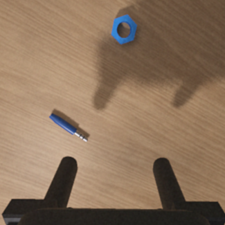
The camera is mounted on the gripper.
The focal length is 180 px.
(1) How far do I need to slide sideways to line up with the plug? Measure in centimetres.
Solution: left by 4.3
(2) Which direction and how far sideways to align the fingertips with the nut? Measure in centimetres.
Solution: right by 1.1
